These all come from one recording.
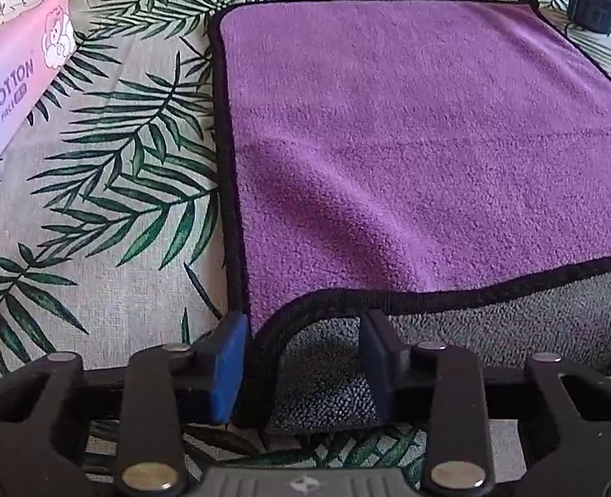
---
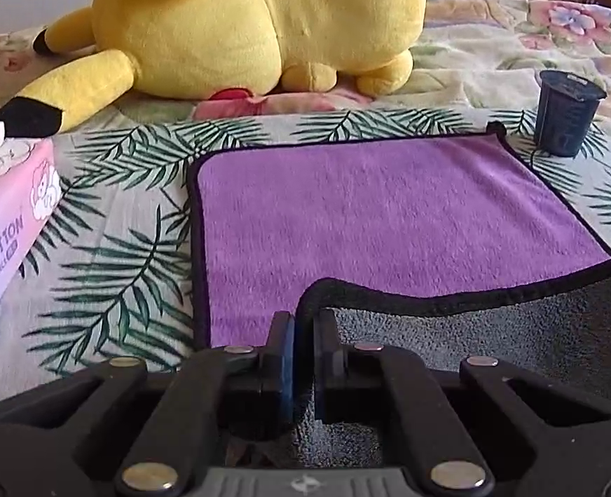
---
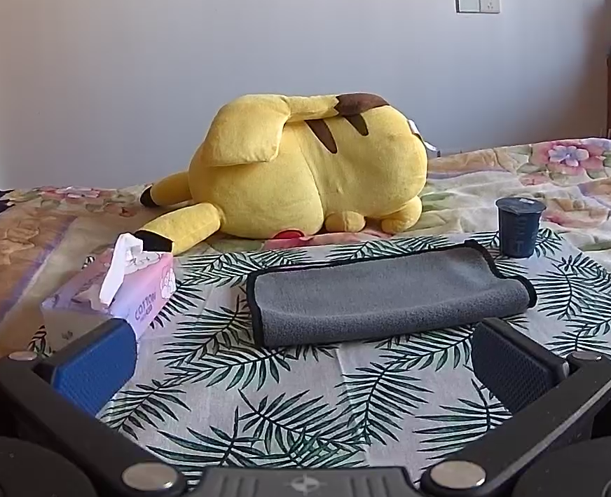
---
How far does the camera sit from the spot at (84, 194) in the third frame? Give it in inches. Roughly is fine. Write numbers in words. forty inches
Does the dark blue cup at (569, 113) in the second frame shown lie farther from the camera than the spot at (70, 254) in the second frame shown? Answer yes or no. yes
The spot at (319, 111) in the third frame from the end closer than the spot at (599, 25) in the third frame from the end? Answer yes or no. yes
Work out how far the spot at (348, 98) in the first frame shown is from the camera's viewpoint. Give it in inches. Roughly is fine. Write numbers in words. eleven inches
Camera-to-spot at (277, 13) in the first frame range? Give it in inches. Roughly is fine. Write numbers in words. fourteen inches
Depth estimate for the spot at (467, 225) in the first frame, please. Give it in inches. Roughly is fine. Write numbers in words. nine inches
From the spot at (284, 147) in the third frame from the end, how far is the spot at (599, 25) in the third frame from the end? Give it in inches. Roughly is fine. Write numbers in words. thirteen inches
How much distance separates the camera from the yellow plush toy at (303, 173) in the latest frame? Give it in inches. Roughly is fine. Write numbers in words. thirty-one inches
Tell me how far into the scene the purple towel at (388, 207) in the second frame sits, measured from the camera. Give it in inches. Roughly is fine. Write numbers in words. fourteen inches
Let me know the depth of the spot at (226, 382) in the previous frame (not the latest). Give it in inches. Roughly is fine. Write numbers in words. four inches
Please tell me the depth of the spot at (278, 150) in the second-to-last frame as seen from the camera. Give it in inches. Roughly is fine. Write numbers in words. sixteen inches
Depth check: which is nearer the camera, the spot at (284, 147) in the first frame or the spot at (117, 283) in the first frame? the spot at (117, 283) in the first frame
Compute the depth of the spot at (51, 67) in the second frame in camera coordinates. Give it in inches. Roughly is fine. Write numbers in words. twenty-four inches
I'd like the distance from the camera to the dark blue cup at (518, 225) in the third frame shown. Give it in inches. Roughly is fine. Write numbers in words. twenty-five inches
